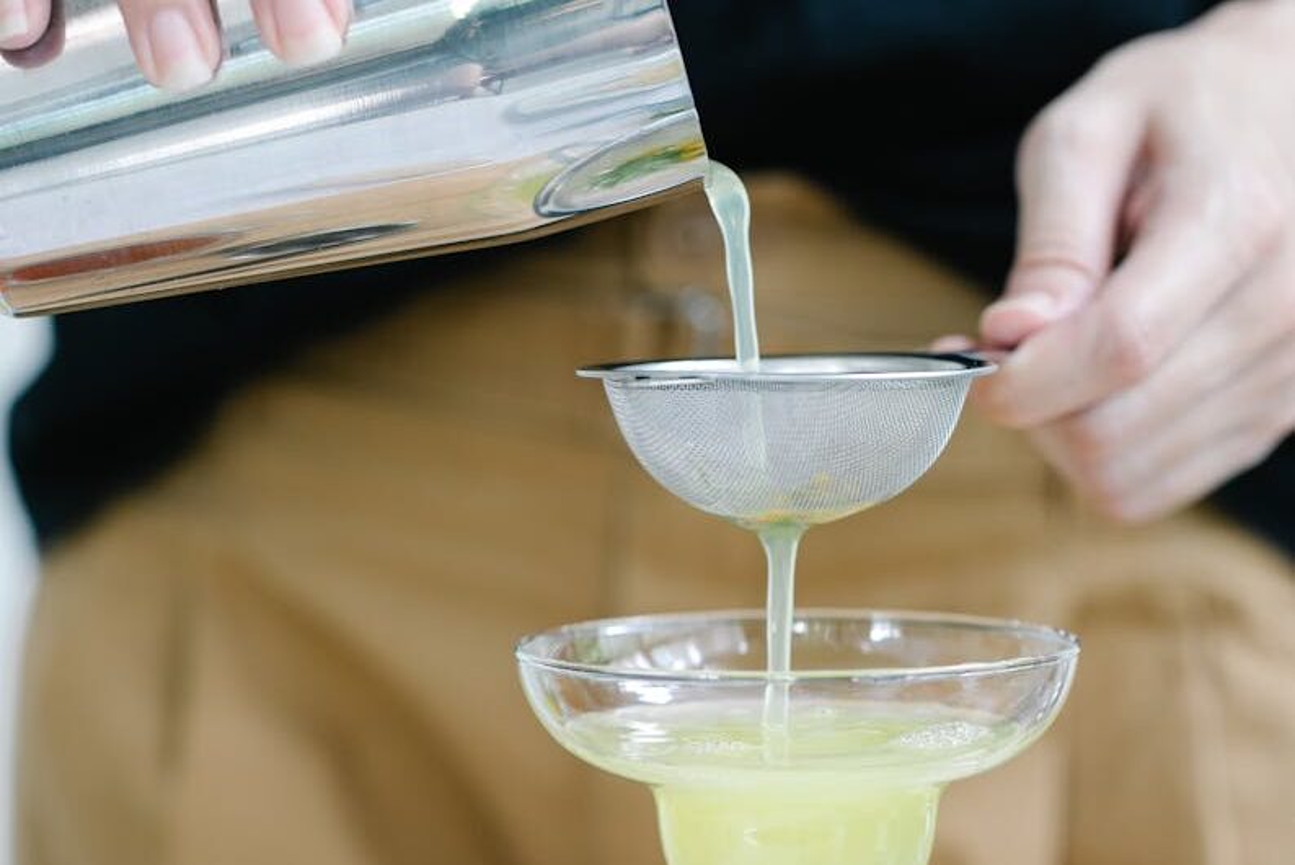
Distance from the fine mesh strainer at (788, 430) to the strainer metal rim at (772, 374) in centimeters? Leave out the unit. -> 1.2
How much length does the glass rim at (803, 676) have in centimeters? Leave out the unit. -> 10.3
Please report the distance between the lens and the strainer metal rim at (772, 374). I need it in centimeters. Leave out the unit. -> 55.3
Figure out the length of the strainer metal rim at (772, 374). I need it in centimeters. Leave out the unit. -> 8.5
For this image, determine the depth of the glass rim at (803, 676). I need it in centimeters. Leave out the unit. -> 50.0
